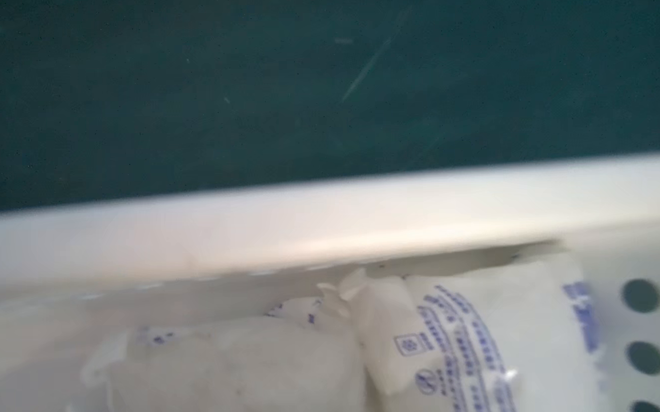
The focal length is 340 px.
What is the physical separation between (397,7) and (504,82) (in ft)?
0.140

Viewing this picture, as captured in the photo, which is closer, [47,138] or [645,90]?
[47,138]

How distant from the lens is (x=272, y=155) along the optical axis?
10.7 cm

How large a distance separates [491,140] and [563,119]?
1.05 inches

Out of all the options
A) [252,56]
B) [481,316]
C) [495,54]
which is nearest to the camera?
[481,316]

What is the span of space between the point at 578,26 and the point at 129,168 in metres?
0.153

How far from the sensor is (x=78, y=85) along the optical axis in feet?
0.312

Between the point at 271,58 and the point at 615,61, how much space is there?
0.118 meters

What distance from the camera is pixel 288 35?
0.112 metres

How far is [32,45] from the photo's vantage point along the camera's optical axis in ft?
0.305

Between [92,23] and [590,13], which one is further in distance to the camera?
[590,13]

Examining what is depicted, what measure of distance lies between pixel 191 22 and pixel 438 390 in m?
0.117

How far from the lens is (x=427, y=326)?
8.2cm

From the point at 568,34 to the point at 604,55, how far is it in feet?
0.048

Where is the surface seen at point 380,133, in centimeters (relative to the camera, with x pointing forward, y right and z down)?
(11.8, 1.5, -2.1)

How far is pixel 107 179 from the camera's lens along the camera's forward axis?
9.4 cm

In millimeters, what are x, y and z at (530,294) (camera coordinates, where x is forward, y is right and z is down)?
(88, 47, 20)

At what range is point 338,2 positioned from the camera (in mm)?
118

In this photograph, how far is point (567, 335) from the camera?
0.087 metres

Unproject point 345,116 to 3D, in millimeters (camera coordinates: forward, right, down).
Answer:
(115, 4, -26)

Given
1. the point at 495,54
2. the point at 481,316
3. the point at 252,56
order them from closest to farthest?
the point at 481,316
the point at 252,56
the point at 495,54

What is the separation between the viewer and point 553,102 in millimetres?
134
